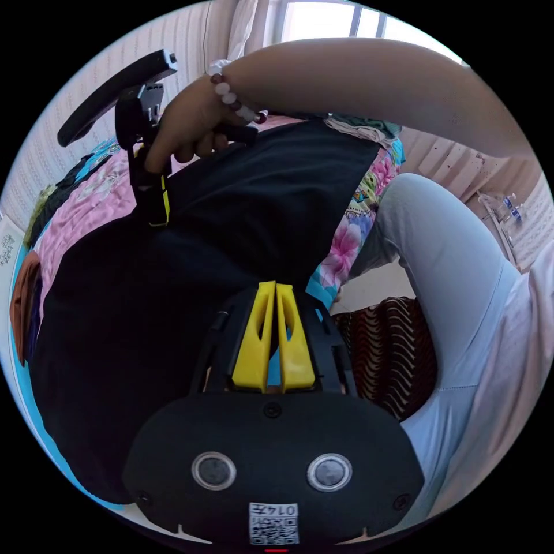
Ranking pixel (x=348, y=190) and pixel (x=137, y=344) by distance from the camera, which comes out farther? Answer in JSON.

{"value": "pixel (x=348, y=190)"}

Tell me which of pixel (x=399, y=401) and pixel (x=223, y=373) is more distant from the lens. Answer in JSON.

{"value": "pixel (x=399, y=401)"}

does pixel (x=320, y=406) sit closer to the lens than pixel (x=393, y=317) does
Answer in JSON.

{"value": true}

Taking 0.7m as the threshold, is pixel (x=378, y=171) beyond it from the camera? Answer in JSON.

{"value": false}

Distance, pixel (x=378, y=171) to pixel (x=348, y=190)? Use m. Answer in JSON.

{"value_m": 0.291}

